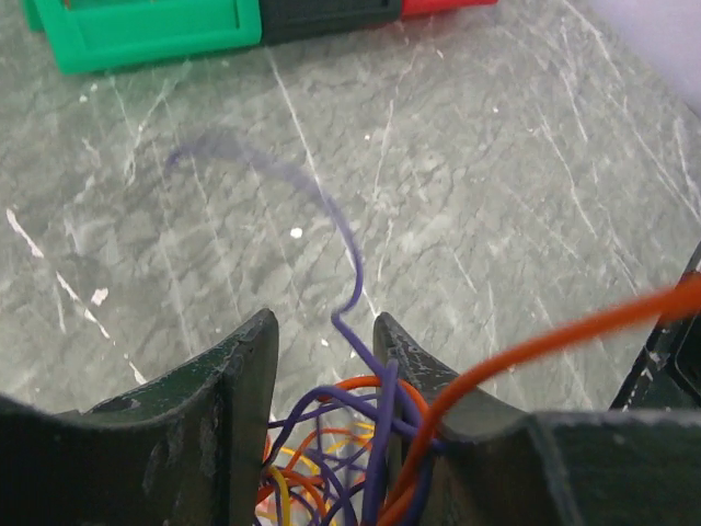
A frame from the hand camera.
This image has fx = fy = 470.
pixel column 229, row 78 camera depth	12.4 in
range pixel column 273, row 78 to pixel column 78, row 377	8.9 in
pixel column 366, row 248 distance from viewpoint	11.8 in
distance from camera to pixel column 277, row 236	11.1 in
pixel column 273, row 78 depth from viewpoint	12.9 in
pixel column 229, row 78 ↔ pixel column 366, row 248 distance	5.8 in
